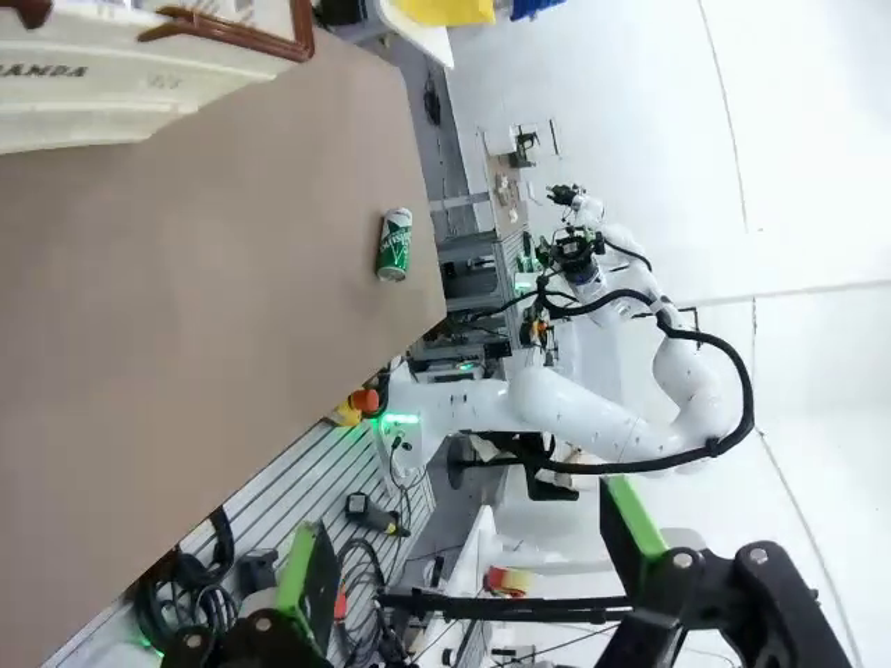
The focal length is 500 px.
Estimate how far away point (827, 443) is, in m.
3.655
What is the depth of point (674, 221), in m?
3.991
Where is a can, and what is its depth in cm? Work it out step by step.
Position in the image: (397, 244)
Edges: (391, 279), (395, 209)
Size in pixels = √((395 - 391)² + (279 - 209)²) = 70 px
True size ≈ 12.0 cm
Distance = focal length × true size / size in pixels = 500 × 12.0 / 70 = 85.7 cm
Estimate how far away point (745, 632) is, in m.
0.088
